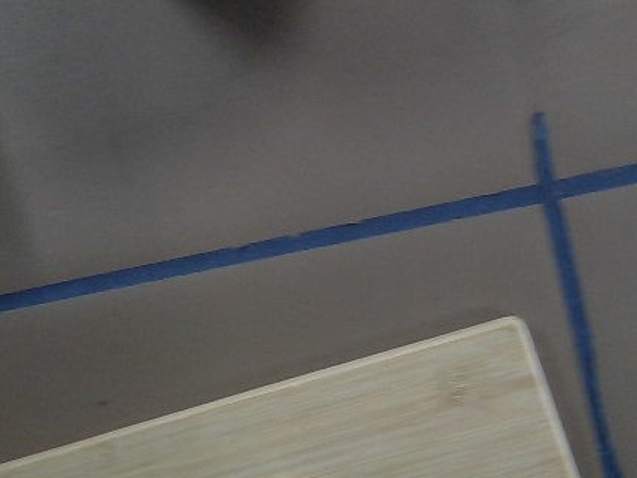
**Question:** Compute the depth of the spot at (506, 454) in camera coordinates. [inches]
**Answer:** Around 13.4 inches.

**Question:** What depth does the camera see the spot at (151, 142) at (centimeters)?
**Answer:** Around 38.6 centimeters.

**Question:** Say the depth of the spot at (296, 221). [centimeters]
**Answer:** Around 37.3 centimeters.

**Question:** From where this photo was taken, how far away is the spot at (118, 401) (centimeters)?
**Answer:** Around 38.6 centimeters.

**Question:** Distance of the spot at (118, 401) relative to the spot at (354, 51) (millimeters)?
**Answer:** Around 231 millimeters.

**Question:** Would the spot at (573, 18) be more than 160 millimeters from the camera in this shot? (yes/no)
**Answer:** Yes.

